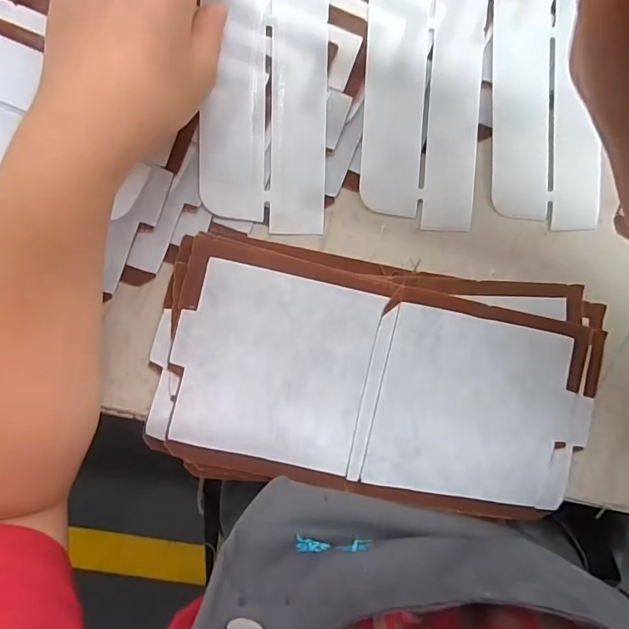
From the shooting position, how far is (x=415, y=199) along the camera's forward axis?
0.271 metres

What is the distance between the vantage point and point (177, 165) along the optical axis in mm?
242

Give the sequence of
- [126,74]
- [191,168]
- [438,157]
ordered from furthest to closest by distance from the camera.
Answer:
[438,157], [191,168], [126,74]

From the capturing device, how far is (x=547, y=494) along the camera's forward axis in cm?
30.5

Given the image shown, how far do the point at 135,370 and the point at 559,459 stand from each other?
10.18 inches

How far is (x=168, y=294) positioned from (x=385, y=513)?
170mm

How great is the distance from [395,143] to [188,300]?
0.482 ft

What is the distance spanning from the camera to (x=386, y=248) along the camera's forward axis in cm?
27.4

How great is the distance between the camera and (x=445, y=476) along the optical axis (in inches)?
11.30

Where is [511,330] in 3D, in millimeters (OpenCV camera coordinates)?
(118, 8, 290)

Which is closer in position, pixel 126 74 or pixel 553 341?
pixel 126 74

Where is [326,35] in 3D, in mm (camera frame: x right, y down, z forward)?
(6, -154, 243)

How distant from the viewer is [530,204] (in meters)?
0.288

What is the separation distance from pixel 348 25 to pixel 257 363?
19.3cm

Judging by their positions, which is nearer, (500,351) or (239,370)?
(239,370)

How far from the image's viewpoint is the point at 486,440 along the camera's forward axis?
0.952 ft

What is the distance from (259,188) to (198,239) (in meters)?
0.044

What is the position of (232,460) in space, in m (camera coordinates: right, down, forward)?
(-0.048, 0.081, 0.270)

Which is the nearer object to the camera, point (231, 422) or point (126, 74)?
point (126, 74)

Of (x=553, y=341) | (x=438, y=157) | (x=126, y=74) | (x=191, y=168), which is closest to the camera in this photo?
(x=126, y=74)

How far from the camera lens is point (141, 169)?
23.8cm

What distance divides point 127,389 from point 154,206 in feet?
0.336

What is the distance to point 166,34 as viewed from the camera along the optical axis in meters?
0.176
